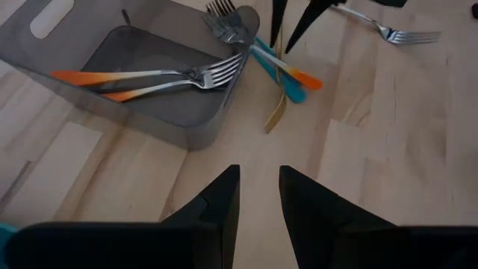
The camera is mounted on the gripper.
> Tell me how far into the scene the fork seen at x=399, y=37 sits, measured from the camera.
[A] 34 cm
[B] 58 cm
[A] 34 cm
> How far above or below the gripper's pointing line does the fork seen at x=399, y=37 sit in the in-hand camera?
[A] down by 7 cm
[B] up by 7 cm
[B] up by 7 cm
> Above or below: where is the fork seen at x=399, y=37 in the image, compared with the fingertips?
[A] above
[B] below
[A] above
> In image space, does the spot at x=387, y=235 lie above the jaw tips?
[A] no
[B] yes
[A] no
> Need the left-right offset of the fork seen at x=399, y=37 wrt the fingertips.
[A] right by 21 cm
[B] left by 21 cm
[A] right by 21 cm
